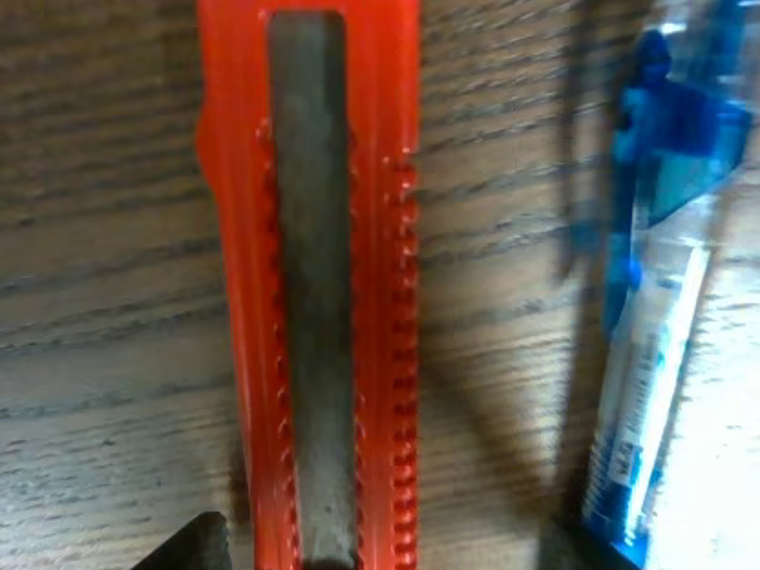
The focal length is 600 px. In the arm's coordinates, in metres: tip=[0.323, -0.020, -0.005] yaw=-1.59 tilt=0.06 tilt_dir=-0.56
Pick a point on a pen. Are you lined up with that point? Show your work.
Pen: pixel (684, 116)
Spot straight below the gripper: (388, 540)
Offset right in the image: about 0.037 m
Offset up in the image: about 0.065 m
Image right, in the arm's axes = (cos(yaw), sin(yaw)) = (cos(-1.59), sin(-1.59)) = (-0.019, -1.000)
Image up, in the arm's axes = (-sin(yaw), cos(yaw)) = (1.000, -0.019)
Move = offset right * image right + offset up * image up = 0.037 * (-0.019, -1.000) + 0.065 * (1.000, -0.019) = (0.064, -0.038) m
Goal = tip + move = (0.323, -0.020) + (0.064, -0.038) = (0.387, -0.058) m
Distance to move = sqrt(0.064^2 + (-0.038)^2) = 0.074 m
Lined up (within 0.02 m)? 0.074 >= 0.02, so no
